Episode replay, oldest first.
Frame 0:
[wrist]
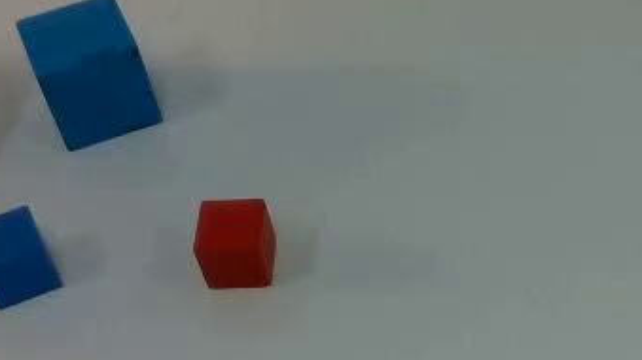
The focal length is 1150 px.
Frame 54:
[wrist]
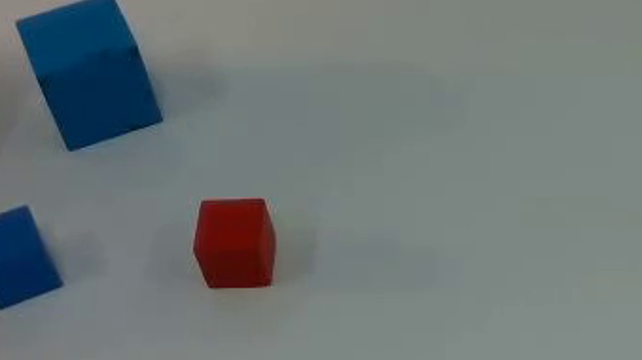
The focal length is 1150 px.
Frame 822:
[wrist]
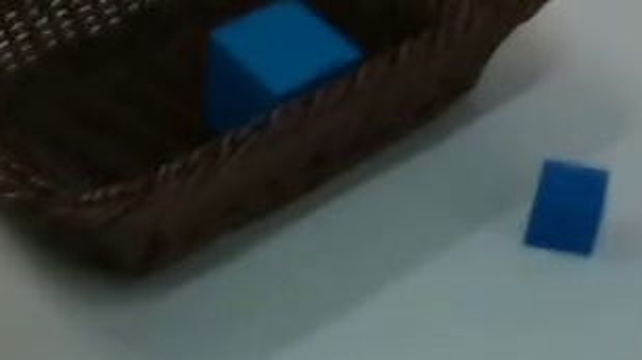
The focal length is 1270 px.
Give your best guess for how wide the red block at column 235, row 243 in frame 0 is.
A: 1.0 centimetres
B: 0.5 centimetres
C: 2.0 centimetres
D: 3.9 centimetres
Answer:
D
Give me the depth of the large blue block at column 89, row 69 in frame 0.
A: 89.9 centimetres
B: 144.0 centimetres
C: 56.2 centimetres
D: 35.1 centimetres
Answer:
C
